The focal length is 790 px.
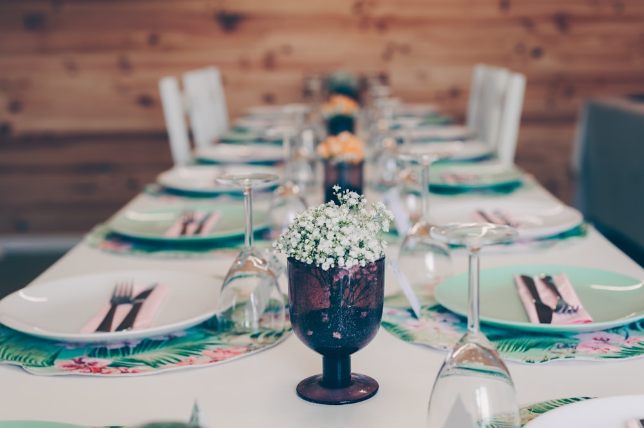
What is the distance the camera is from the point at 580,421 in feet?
2.37

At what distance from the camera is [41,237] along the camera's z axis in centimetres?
493

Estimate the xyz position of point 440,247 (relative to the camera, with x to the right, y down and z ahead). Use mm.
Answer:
(185, 52, 1237)

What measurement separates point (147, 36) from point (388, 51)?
144 centimetres

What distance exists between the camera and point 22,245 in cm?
491

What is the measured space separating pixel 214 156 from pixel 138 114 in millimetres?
2437

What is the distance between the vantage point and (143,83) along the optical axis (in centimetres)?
476

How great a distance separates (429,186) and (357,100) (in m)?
2.09

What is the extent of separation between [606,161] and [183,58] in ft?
8.18

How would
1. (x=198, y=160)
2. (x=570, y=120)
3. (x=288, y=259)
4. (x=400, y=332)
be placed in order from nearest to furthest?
1. (x=288, y=259)
2. (x=400, y=332)
3. (x=198, y=160)
4. (x=570, y=120)

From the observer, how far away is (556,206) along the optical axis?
5.51 feet

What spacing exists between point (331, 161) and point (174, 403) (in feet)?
2.99

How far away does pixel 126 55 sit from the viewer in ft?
15.5

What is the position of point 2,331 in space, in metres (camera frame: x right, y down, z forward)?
(-0.41, 0.15, 1.01)

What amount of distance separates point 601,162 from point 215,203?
3110 mm

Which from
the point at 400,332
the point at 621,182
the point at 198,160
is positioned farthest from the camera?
the point at 621,182

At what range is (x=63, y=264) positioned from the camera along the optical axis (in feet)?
4.47

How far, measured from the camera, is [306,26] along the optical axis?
4.69 m

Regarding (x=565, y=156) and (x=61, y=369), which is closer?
(x=61, y=369)

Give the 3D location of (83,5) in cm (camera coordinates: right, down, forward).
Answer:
(-141, -123, 468)

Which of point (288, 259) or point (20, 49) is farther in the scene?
point (20, 49)

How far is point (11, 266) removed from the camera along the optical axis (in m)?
4.51

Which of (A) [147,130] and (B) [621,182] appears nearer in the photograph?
(B) [621,182]
